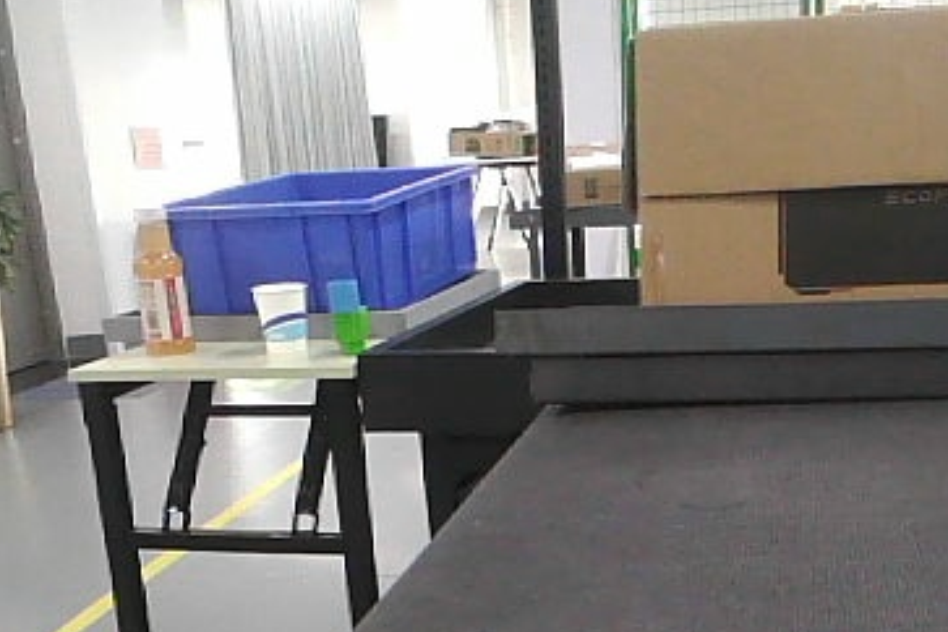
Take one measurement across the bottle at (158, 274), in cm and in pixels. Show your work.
Real span: about 20.2 cm
Edge pixels: (148, 209), (171, 354)
Span in pixels = sqrt((171 - 148)^2 + (354 - 209)^2) = 147 px
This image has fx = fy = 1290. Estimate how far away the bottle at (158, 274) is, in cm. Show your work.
Depth = focal length * real span / span in pixels = 1290 * 20.2 / 147 = 177.3 cm
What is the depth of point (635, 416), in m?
1.096
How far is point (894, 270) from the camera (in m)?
1.075
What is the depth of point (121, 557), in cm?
187.9
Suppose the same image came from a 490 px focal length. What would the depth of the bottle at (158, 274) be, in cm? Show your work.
Depth = focal length * real span / span in pixels = 490 * 20.2 / 147 = 67.3 cm
